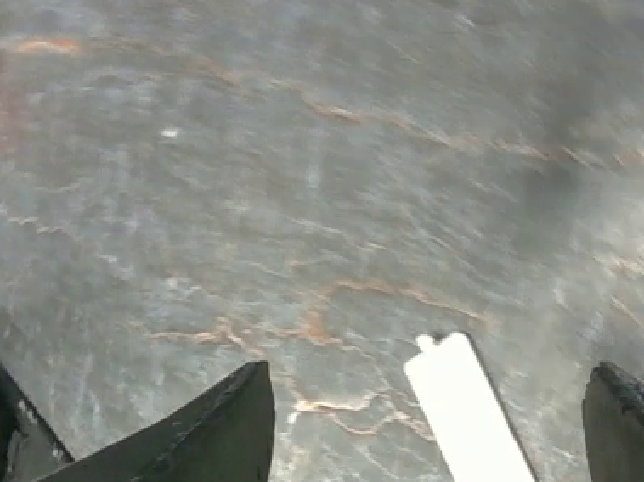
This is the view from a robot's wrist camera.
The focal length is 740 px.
The point at column 218, row 43 sits 286 mm from the camera.
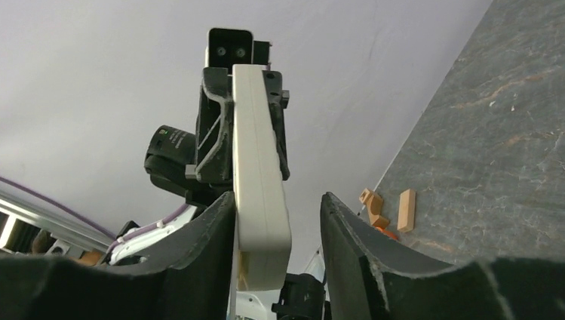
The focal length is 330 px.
The point at column 309, row 37 sits 712 mm from the camera.
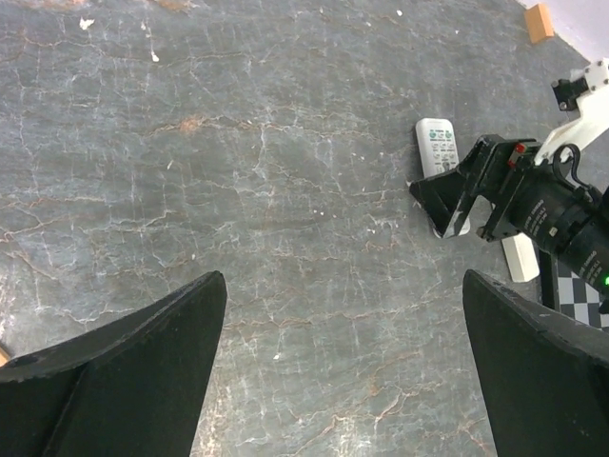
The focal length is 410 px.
The point at column 132, row 114 sits 318 mm from the camera.
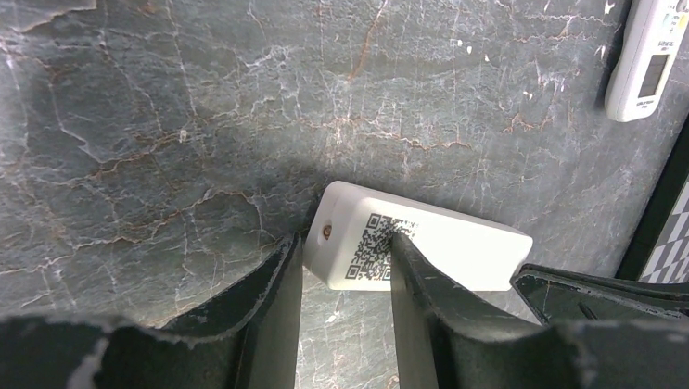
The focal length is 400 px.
The point at column 248, row 110 sits 123 mm from the camera.
